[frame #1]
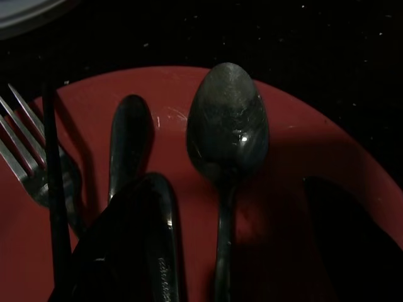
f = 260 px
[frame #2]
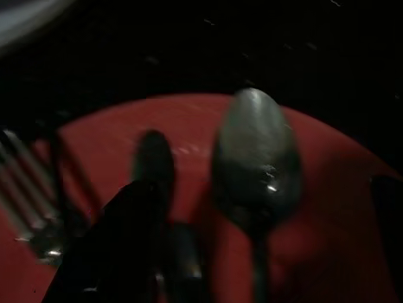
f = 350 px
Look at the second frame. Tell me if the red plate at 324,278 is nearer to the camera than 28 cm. yep
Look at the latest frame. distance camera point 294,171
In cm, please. The camera is 14.7 cm from point 294,171.
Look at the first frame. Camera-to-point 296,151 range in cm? About 11.7 cm.
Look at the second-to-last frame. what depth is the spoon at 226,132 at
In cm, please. Its depth is about 11.5 cm.
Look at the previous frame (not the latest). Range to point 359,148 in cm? About 11.2 cm from the camera.
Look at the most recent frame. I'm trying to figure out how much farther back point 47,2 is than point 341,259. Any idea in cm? Around 11.0 cm, I think.
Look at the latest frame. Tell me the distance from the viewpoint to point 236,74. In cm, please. I'd estimate 20.4 cm.
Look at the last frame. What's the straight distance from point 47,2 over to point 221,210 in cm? Roughly 18.9 cm.
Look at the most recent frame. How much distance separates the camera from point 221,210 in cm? It's 14.7 cm away.
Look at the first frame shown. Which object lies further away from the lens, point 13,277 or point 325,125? Point 325,125 sits farther back.
